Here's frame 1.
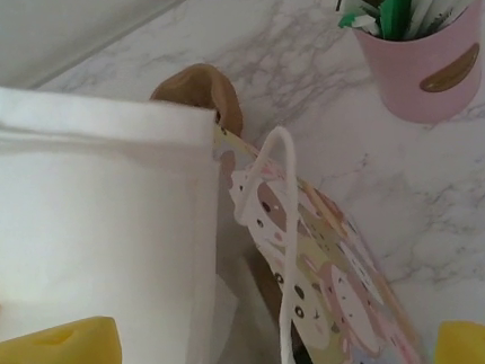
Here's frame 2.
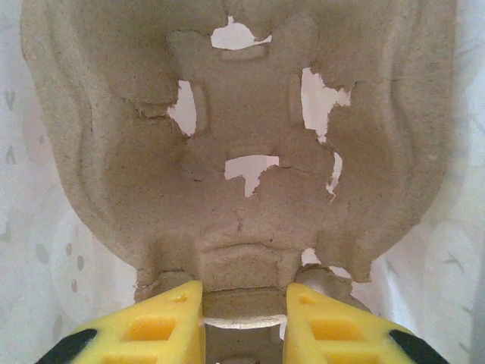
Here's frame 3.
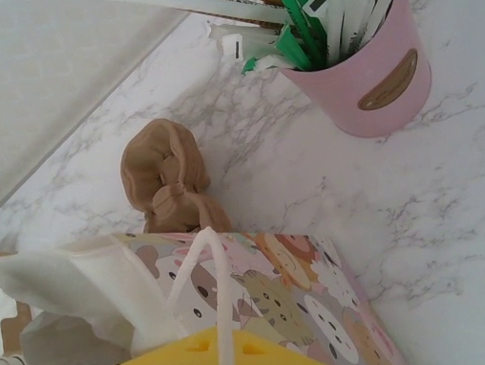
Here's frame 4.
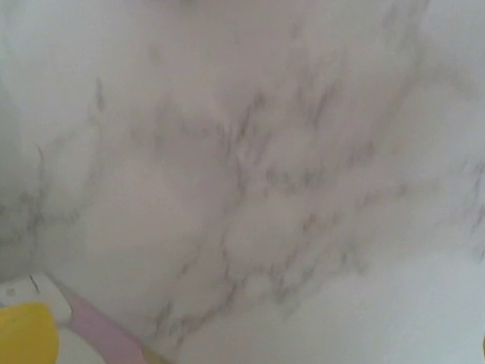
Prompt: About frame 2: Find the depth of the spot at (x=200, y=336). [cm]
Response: 7.6

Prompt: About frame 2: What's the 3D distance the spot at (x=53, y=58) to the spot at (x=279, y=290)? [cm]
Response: 8.9

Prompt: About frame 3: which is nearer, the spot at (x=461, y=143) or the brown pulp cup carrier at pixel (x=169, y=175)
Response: spot at (x=461, y=143)

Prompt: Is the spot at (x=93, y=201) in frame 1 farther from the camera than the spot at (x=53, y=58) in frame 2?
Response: yes

